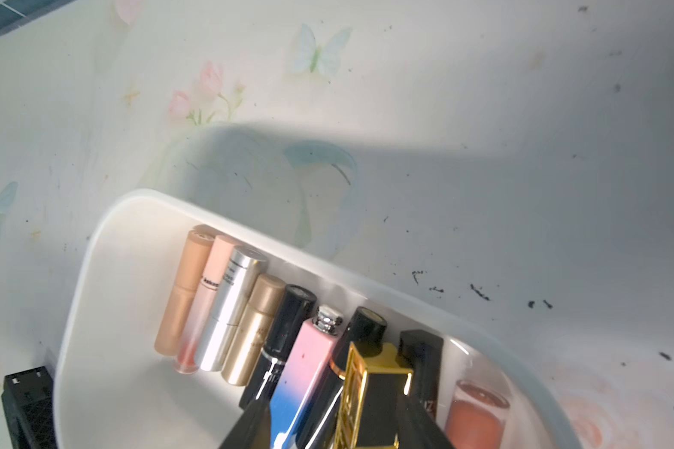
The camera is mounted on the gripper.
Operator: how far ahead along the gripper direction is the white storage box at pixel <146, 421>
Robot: 0.068 meters
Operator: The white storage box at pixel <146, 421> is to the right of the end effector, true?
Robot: nope
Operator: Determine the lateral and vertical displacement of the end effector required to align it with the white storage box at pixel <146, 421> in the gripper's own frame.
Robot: 0.129 meters left; 0.109 meters down
